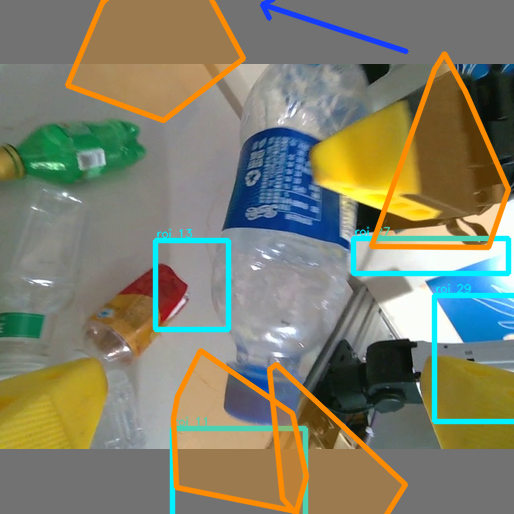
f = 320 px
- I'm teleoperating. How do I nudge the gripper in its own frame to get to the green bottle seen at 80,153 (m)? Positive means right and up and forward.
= -0.184, 0.028, 0.264
